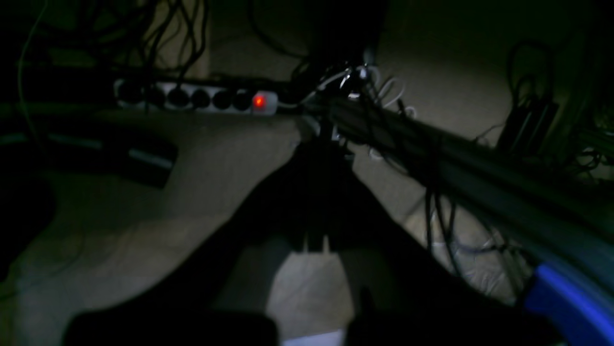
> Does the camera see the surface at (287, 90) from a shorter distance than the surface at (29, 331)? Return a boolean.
true
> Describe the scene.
This is a dim view of a floor littered with dark cables, with a power strip at the upper left and a long bar running diagonally on the right. Dark gripper fingers reach up from the bottom of the image. Something bright blue is visible at the lower right.
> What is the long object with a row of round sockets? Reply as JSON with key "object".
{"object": "power strip"}
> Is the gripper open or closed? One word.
Closed
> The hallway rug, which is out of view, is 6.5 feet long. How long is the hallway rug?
The hallway rug is 6.5 feet long.
